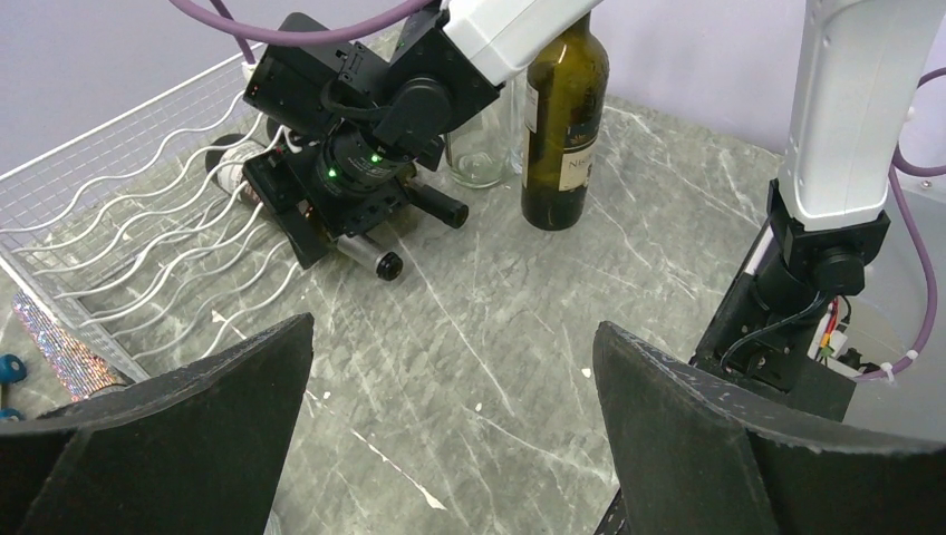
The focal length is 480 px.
Query: If every pixel's x is replaced by the image width minus x, which side of the bottle at (566, 77) does the glittery tube land on, left or right?
Result: right
Query: Pushed sideways the short way to the frame's border, which border does the glittery tube hit, right or left?
Result: left
Query: Hand placement for shoving the bottle at (566, 77) toward the gripper: right or left side of it, from the camera's view?
Result: right
